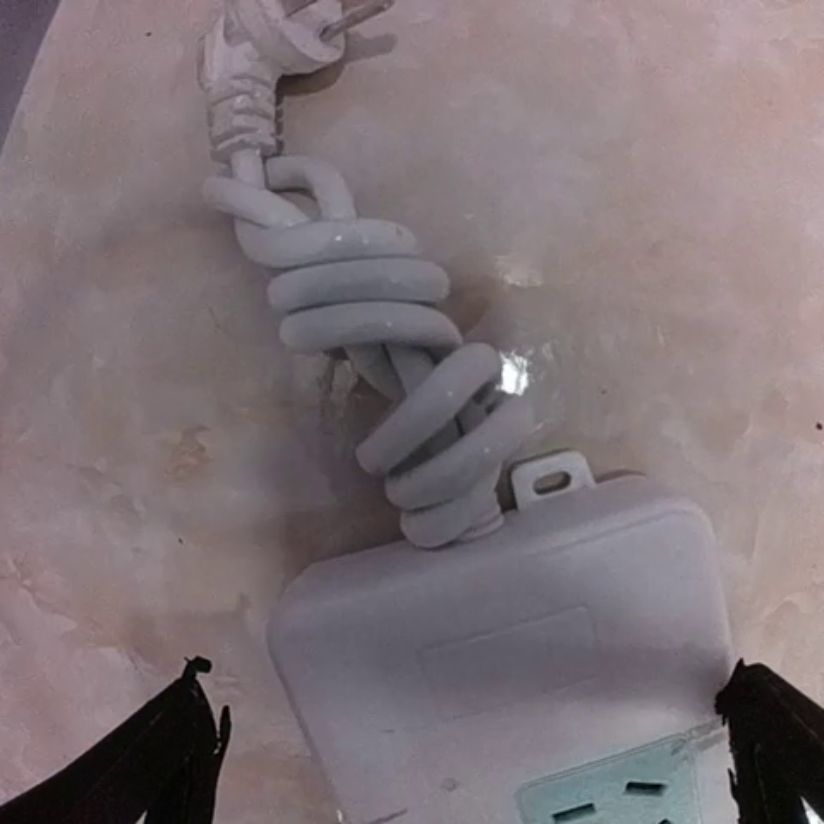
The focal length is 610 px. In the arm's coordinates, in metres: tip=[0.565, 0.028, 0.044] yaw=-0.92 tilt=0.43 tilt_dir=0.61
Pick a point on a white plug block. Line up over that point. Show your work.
White plug block: pixel (454, 677)
Going straight down, the gripper lands at: (469, 712)
Offset right in the image ~ -0.002 m
Offset up in the image ~ 0.007 m
Image right, in the arm's axes = (cos(yaw), sin(yaw)) = (cos(-0.92), sin(-0.92)) = (0.606, -0.796)
Image up, in the arm's axes = (-sin(yaw), cos(yaw)) = (0.796, 0.606)
Move = offset right * image right + offset up * image up = -0.002 * (0.606, -0.796) + 0.007 * (0.796, 0.606) = (0.004, 0.006) m
New position = tip + move = (0.565, 0.028) + (0.004, 0.006) = (0.569, 0.034) m
Length of the move = sqrt(0.004**2 + 0.006**2) = 0.007 m
Lined up before moving (within 0.02 m)? 0.007 < 0.02, so yes
